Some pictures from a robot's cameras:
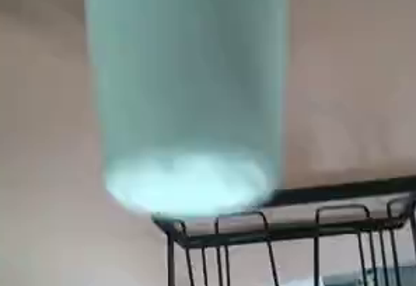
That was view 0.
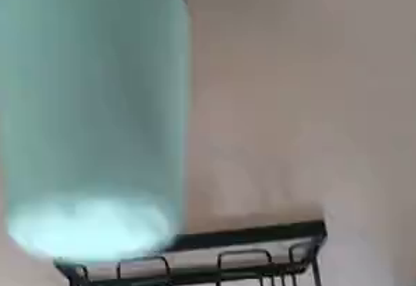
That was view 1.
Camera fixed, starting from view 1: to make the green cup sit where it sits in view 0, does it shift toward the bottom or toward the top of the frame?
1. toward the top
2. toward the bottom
1. toward the top
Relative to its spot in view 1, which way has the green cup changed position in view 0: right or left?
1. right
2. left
1. right
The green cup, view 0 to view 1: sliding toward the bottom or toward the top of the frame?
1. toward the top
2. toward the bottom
2. toward the bottom
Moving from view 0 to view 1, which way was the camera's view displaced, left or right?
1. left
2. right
2. right
